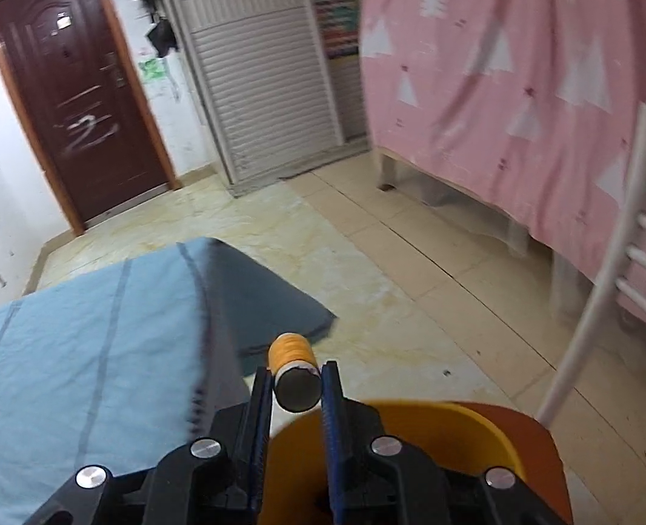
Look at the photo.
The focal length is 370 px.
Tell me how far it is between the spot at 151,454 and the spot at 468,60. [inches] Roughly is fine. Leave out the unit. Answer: 54
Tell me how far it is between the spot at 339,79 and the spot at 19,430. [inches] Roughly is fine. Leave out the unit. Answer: 93
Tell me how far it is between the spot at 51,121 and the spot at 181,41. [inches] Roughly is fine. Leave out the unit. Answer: 47
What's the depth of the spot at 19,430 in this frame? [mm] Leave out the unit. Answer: 178
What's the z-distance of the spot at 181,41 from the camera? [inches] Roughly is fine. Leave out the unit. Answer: 63
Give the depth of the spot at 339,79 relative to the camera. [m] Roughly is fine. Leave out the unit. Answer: 2.14
